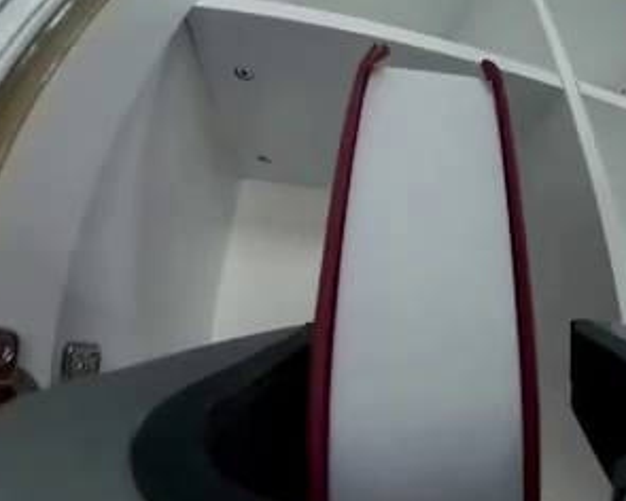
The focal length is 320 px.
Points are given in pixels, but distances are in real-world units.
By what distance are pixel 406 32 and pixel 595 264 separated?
0.625 ft

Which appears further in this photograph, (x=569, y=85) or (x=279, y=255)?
(x=279, y=255)

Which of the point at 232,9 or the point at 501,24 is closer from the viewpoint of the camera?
the point at 232,9

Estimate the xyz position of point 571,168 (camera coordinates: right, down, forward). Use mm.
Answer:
(167, -49, 158)

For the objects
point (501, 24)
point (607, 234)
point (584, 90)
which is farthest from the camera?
point (501, 24)

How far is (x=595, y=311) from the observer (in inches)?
5.51

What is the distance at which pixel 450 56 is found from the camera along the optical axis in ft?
0.55

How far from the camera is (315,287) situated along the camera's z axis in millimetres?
367

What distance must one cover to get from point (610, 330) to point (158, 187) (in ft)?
0.80

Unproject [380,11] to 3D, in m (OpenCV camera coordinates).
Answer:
(0.081, -0.378, 0.420)

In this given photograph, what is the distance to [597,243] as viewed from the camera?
13.8 cm

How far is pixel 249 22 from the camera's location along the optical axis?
0.584 feet

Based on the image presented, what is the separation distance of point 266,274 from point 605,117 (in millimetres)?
371

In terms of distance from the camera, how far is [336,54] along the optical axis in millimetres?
189

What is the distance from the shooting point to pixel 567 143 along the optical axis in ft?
0.53

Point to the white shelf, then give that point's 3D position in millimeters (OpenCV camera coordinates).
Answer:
[242,236], at (-78, -14, 382)

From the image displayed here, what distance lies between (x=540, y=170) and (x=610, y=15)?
0.43 m

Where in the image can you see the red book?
(427,255)

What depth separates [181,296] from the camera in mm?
274
